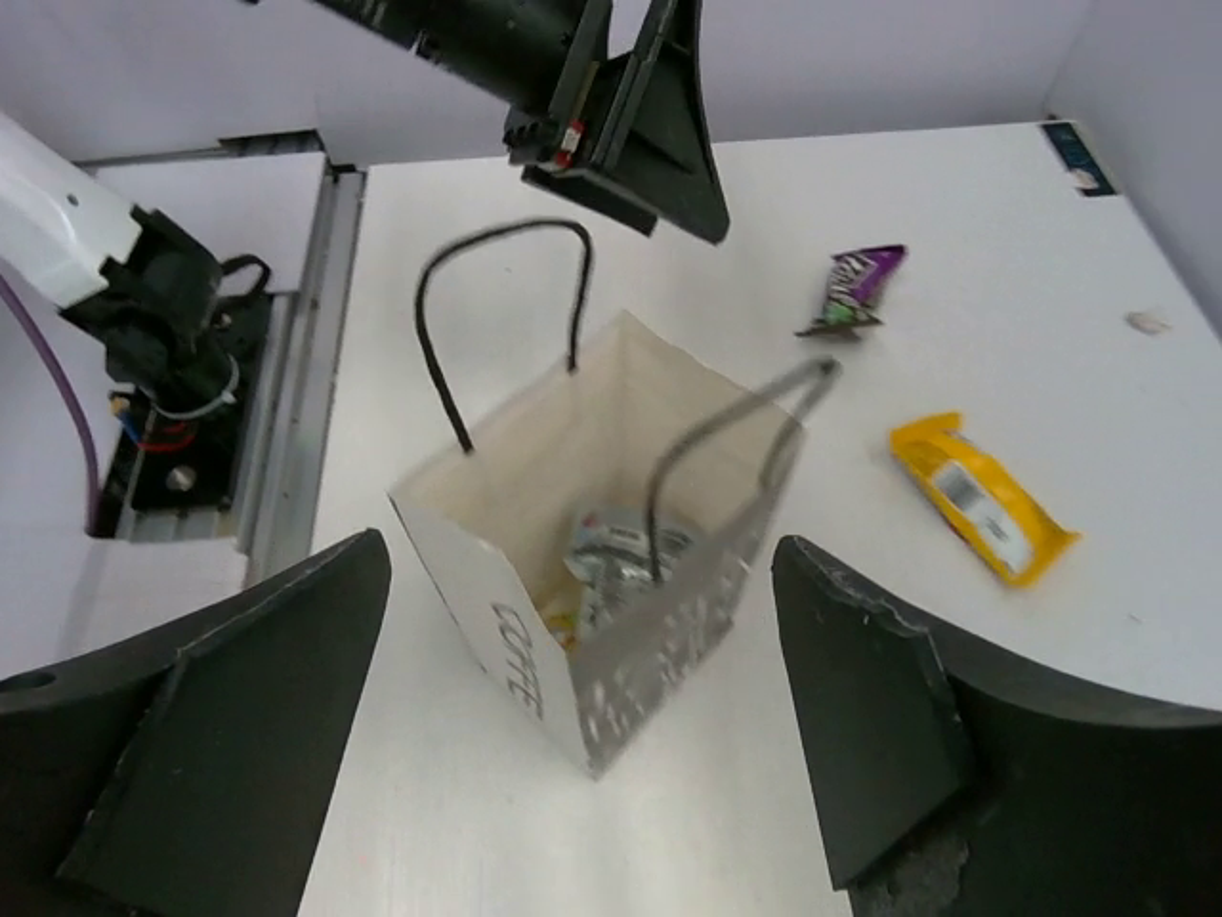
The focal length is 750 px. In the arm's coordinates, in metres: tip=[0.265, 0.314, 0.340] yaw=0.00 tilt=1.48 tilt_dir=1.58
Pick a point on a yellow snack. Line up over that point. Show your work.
Yellow snack: pixel (982, 499)
Going straight down, the gripper lands at: (598, 822)
Error right in the image: about 0.248 m
Error up in the image: about 0.190 m
Image right, in the arm's axes = (cos(yaw), sin(yaw)) = (cos(0.00), sin(0.00)) = (1.000, 0.000)
Image up, in the arm's axes = (-sin(yaw), cos(yaw)) = (0.000, 1.000)
Move = error right * image right + error up * image up = 0.248 * (1.000, 0.000) + 0.190 * (0.000, 1.000) = (0.248, 0.190) m
Goal = tip + move = (0.265, 0.314) + (0.248, 0.190) = (0.513, 0.504) m
Length of the move = sqrt(0.248^2 + 0.190^2) = 0.312 m
Lined up before moving (within 0.02 m)? 0.312 >= 0.02, so no
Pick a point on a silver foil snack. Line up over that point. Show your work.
Silver foil snack: pixel (615, 551)
Going straight down, the gripper lands at: (598, 822)
Error right in the image: about 0.008 m
Error up in the image: about 0.139 m
Image right, in the arm's axes = (cos(yaw), sin(yaw)) = (cos(0.00), sin(0.00)) = (1.000, 0.000)
Image up, in the arm's axes = (-sin(yaw), cos(yaw)) = (0.000, 1.000)
Move = error right * image right + error up * image up = 0.008 * (1.000, 0.000) + 0.139 * (0.000, 1.000) = (0.008, 0.139) m
Goal = tip + move = (0.265, 0.314) + (0.008, 0.139) = (0.273, 0.453) m
Length of the move = sqrt(0.008^2 + 0.139^2) = 0.139 m
Lined up before moving (within 0.02 m)? 0.139 >= 0.02, so no
